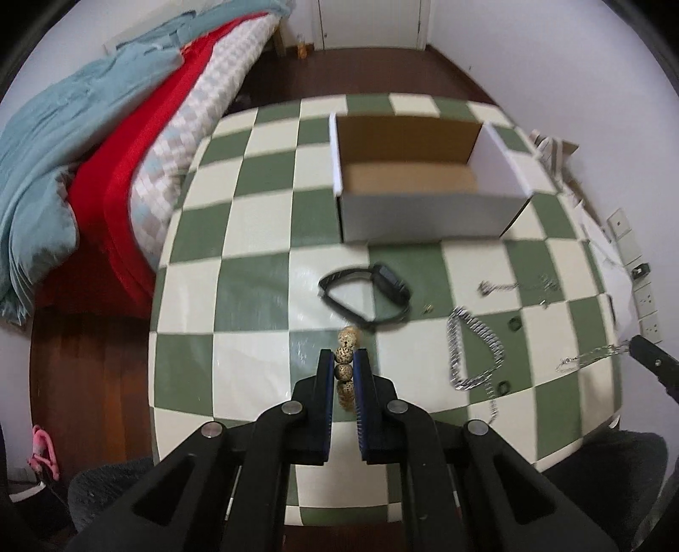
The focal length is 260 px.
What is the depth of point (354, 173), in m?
0.29
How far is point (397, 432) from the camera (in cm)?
7.0
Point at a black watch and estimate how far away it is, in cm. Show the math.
Position in the image: (380, 274)
Edge pixels: (332, 308), (405, 283)
Apparent span = √((405 − 332)² + (308 − 283)²) = 77 px
True span ≈ 6.9 cm
Distance from the camera = focal length × true span ÷ apparent span = 260 × 6.9 ÷ 77 = 23.3 cm
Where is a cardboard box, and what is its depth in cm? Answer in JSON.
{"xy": [411, 179], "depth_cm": 28.3}
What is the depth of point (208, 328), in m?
0.23
